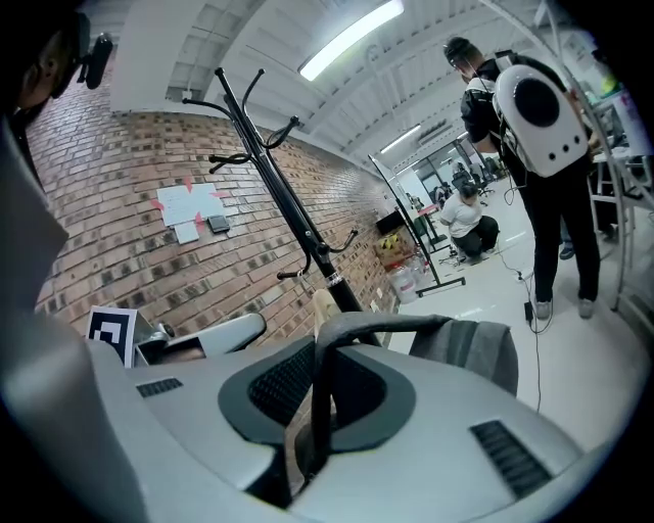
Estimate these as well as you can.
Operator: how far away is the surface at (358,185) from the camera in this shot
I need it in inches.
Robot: Its depth is about 96.8 inches.
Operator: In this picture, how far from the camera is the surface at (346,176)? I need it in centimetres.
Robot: 224.4 centimetres.
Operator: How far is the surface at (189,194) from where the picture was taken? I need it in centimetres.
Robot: Its depth is about 57.2 centimetres.
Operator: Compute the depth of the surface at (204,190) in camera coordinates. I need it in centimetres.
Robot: Its depth is about 63.9 centimetres.
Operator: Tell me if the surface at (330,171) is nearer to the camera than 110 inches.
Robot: Yes
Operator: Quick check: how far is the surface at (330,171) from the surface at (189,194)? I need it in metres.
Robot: Close to 1.722 metres.
